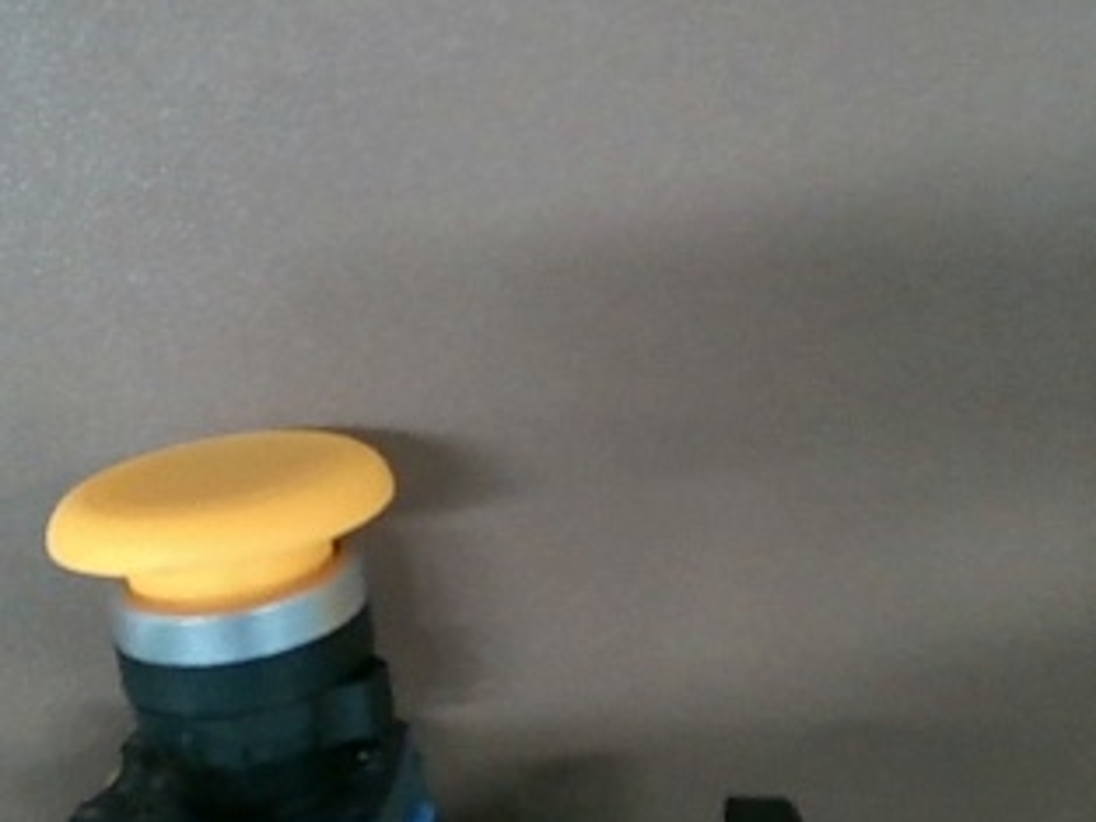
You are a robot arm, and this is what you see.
What's the real length of the yellow-capped button, longest dimension? -> 1.5 inches
Please report the distance between the lens and the yellow-capped button. -> 5.7 inches
